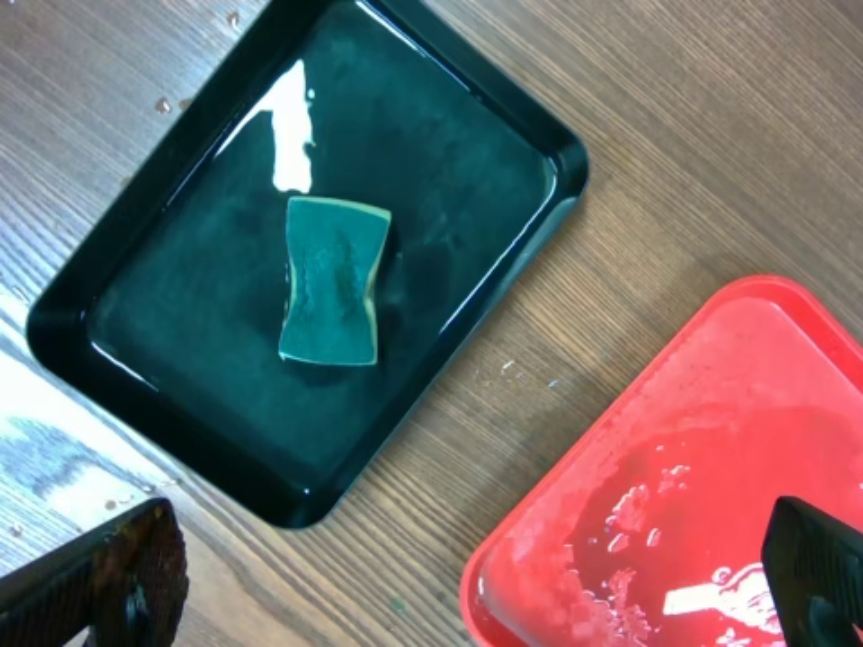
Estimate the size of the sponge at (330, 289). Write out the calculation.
Actual span ≈ 9.0 cm
Edges: (324, 364), (339, 199)
Span in pixels = √((339 - 324)² + (364 - 199)²) = 166 px
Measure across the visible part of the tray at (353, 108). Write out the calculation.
Actual span ≈ 27.6 cm
Edges: (155, 441), (469, 45)
Span in pixels = √((469 - 155)² + (441 - 45)²) = 505 px
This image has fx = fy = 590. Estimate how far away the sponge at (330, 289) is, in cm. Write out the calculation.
Depth = focal length · actual span / span in pixels = 590 · 9.0 / 166 = 32.0 cm
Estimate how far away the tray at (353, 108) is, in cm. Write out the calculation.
Depth = focal length · actual span / span in pixels = 590 · 27.6 / 505 = 32.2 cm
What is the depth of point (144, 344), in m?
0.336
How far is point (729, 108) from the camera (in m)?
0.364
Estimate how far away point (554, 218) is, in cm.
34.2
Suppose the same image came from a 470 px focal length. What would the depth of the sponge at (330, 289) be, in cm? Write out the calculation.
Depth = focal length · actual span / span in pixels = 470 · 9.0 / 166 = 25.5 cm
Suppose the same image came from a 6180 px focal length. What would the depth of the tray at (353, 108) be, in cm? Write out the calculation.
Depth = focal length · actual span / span in pixels = 6180 · 27.6 / 505 = 337.8 cm
